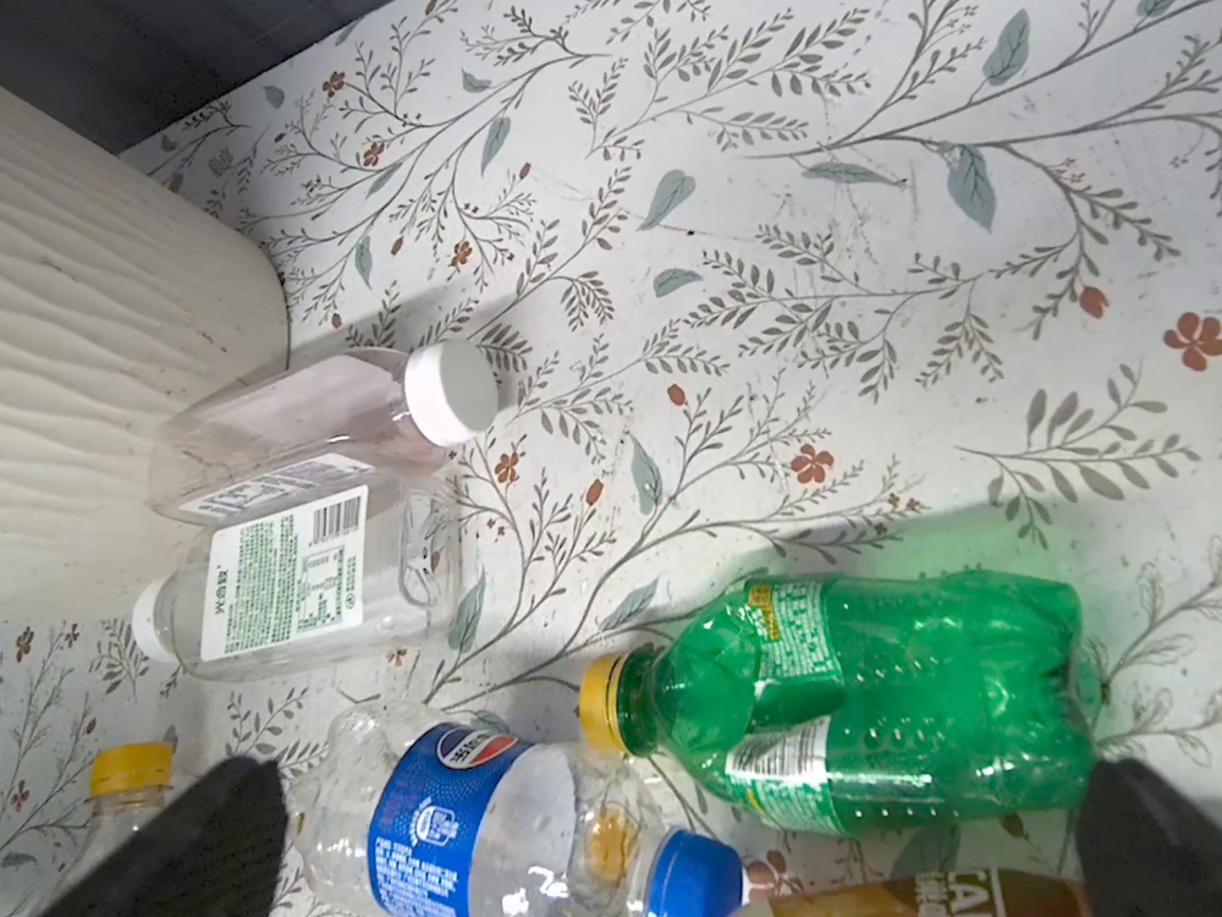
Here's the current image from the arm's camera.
the white-capped bottle @ (x=363, y=410) end-to-end length: 6.3 in
depth at the green bottle @ (x=860, y=706): 8.9 in
width (the white-capped bottle @ (x=363, y=410)): 2.0 in
the white-capped bottle @ (x=363, y=410) depth from viewpoint: 13.3 in
true distance the green bottle @ (x=860, y=706) to the white-capped bottle @ (x=363, y=410): 8.8 in
